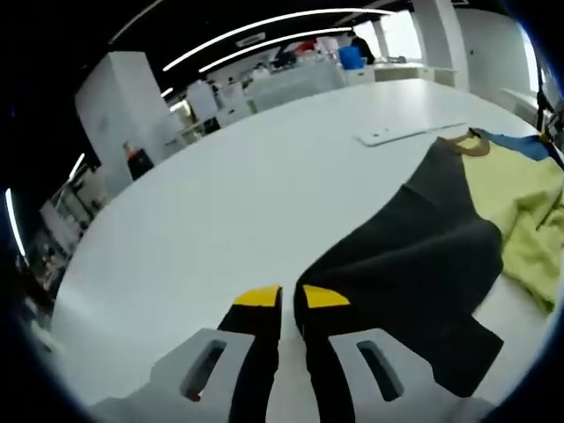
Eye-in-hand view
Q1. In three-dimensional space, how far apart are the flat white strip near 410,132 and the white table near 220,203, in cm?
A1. From the flat white strip near 410,132 to the white table near 220,203 it is 34.9 centimetres.

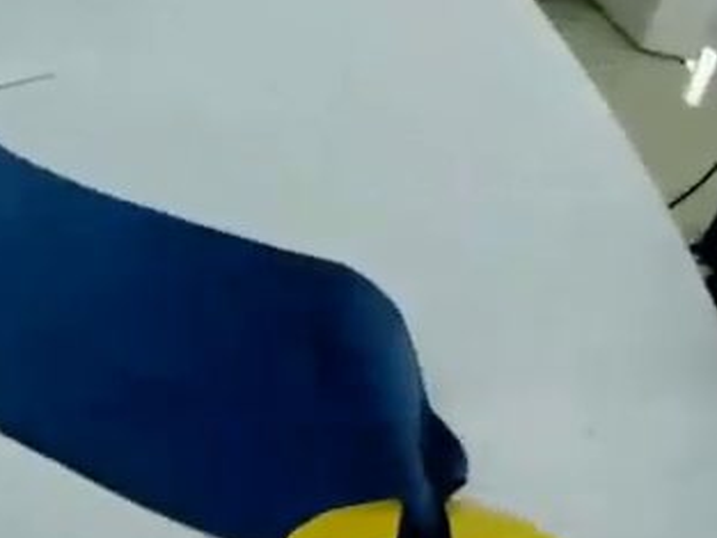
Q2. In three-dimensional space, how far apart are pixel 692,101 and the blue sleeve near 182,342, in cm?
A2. From pixel 692,101 to the blue sleeve near 182,342 it is 251.0 centimetres.

